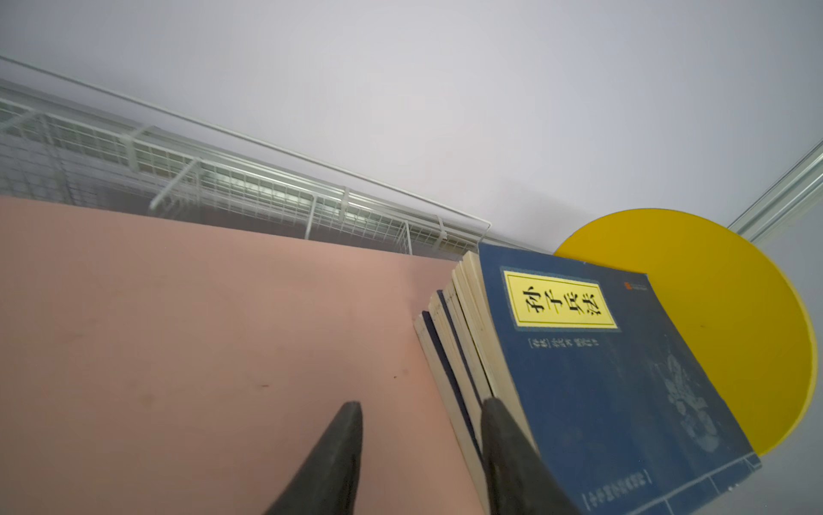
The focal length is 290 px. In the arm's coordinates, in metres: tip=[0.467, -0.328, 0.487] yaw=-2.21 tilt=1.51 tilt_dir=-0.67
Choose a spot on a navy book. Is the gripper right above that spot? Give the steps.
Navy book: at (638, 437)
Spot straight below the gripper: (363, 496)
Gap right in the image ≈ 0.125 m
Gap up in the image ≈ 0.024 m
Image right, in the arm's axes = (cos(yaw), sin(yaw)) = (cos(-2.21), sin(-2.21)) = (-0.597, -0.803)
Image up, in the arm's axes = (-sin(yaw), cos(yaw)) = (0.803, -0.597)
Move = gap right × image right + gap up × image up = 0.125 × (-0.597, -0.803) + 0.024 × (0.803, -0.597) = (-0.055, -0.115) m
Goal = tip + move = (0.467, -0.328) + (-0.055, -0.115) = (0.412, -0.443) m
Distance to move = √((-0.055)² + (-0.115)²) = 0.127 m
Lined up (within 0.02 m)? 0.127 ≥ 0.02, so no
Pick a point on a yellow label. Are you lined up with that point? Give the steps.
Yellow label: at (550, 301)
Spot straight below the gripper: (363, 496)
Gap right in the image ≈ 0.083 m
Gap up in the image ≈ 0.080 m
Image right, in the arm's axes = (cos(yaw), sin(yaw)) = (cos(-2.21), sin(-2.21)) = (-0.597, -0.803)
Image up, in the arm's axes = (-sin(yaw), cos(yaw)) = (0.803, -0.597)
Move = gap right × image right + gap up × image up = 0.083 × (-0.597, -0.803) + 0.080 × (0.803, -0.597) = (0.015, -0.114) m
Goal = tip + move = (0.467, -0.328) + (0.015, -0.114) = (0.482, -0.442) m
Distance to move = √(0.015² + (-0.114)²) = 0.115 m
Lined up (within 0.02 m)? 0.115 ≥ 0.02, so no
